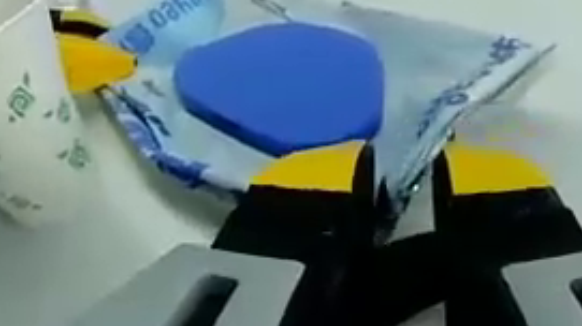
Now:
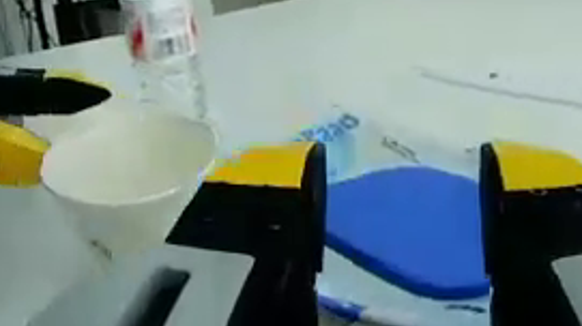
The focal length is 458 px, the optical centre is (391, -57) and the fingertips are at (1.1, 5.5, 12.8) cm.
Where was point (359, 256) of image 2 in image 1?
[219, 121]
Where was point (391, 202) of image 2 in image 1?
[255, 60]
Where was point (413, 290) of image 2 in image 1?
[270, 153]
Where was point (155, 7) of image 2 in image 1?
out of view
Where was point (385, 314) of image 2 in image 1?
[234, 175]
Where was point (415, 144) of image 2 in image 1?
[287, 0]
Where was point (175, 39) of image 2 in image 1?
out of view
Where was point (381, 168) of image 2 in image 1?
[247, 27]
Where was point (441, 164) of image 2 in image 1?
[314, 18]
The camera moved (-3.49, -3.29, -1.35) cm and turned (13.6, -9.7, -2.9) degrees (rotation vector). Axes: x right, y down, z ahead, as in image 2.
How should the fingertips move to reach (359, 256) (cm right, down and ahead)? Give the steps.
Match in image 1: (219, 121)
Lens distortion: too large to triangulate
Depth ≈ 17.0 cm
Right of the camera ≈ -1.5 cm
Down from the camera ≈ 14.1 cm
Offset = (right, down, depth) − fingertips = (-1.5, 14.1, 17.0) − (1.1, 5.5, 12.8) = (-2.6, 8.6, 4.2) cm
Between the fingers? no
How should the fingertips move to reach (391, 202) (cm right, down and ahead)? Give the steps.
Match in image 1: (255, 60)
Lens distortion: too large to triangulate
Depth ≈ 20.8 cm
Right of the camera ≈ 0.0 cm
Down from the camera ≈ 13.3 cm
Offset = (right, down, depth) − fingertips = (0.0, 13.3, 20.8) − (1.1, 5.5, 12.8) = (-1.1, 7.8, 8.0) cm
Between the fingers? no
